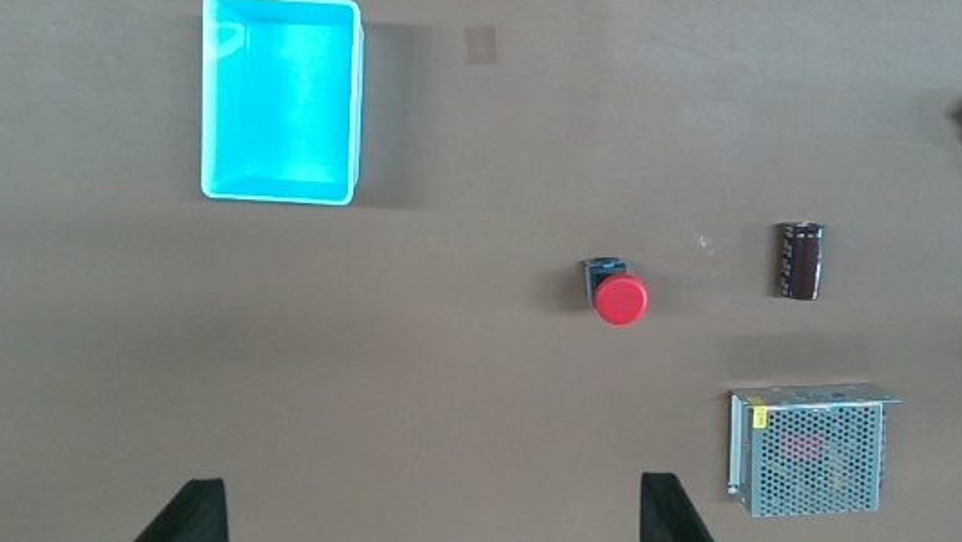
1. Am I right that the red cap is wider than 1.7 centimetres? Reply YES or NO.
YES
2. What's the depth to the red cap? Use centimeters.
about 51.7 centimetres
